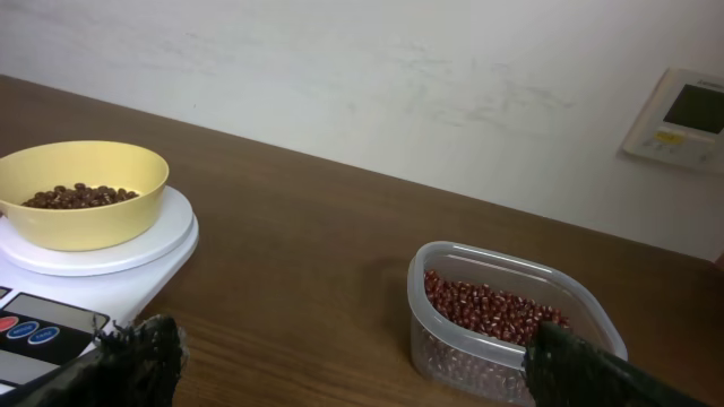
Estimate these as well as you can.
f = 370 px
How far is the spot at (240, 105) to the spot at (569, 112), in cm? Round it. 52 cm
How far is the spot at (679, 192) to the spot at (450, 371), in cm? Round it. 55 cm
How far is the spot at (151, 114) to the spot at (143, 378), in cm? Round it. 67 cm
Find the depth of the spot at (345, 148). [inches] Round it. 25 in
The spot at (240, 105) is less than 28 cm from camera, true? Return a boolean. False
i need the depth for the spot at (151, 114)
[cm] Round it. 64 cm
